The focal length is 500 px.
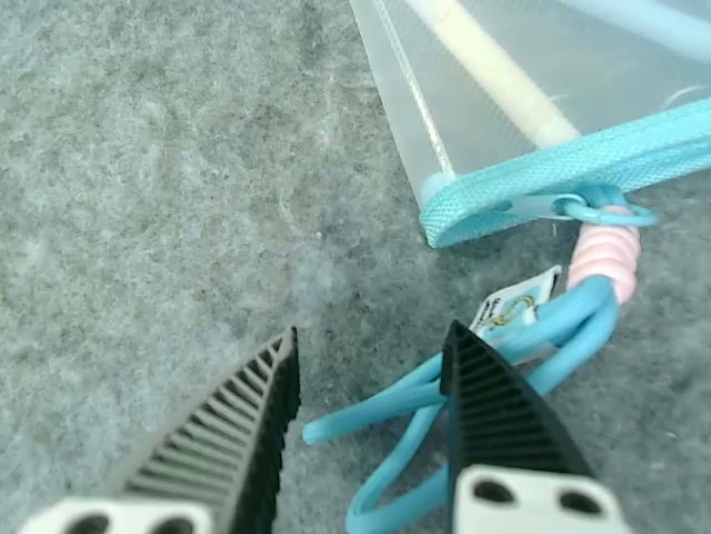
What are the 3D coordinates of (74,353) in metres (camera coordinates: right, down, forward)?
(-0.083, 0.025, 0.150)

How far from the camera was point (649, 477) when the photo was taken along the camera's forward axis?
0.126 meters

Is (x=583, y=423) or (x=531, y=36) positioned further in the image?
(x=531, y=36)

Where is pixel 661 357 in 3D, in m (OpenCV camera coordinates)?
(0.081, 0.023, 0.133)

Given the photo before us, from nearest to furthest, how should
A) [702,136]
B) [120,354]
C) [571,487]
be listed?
[571,487], [702,136], [120,354]

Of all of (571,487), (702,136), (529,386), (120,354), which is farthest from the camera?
(120,354)

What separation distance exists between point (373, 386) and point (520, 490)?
0.219ft

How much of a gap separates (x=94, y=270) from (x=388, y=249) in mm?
91

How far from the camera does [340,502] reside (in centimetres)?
13.2

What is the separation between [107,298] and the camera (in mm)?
153

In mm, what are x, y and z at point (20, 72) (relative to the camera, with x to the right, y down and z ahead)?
(-119, -70, 179)

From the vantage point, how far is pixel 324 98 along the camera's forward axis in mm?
162

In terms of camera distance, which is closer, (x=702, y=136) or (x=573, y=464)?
(x=573, y=464)

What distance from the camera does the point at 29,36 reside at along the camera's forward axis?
7.20 inches

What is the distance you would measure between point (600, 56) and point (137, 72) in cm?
15.2

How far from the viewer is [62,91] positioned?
17.5 centimetres

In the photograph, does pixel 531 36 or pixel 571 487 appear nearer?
pixel 571 487

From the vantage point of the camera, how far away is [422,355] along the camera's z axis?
0.458 ft

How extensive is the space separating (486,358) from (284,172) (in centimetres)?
8.4

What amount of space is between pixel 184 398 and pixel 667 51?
0.178m

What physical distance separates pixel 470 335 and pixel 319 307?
0.150 ft

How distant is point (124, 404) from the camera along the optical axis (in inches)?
5.70

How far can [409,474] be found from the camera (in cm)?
13.3
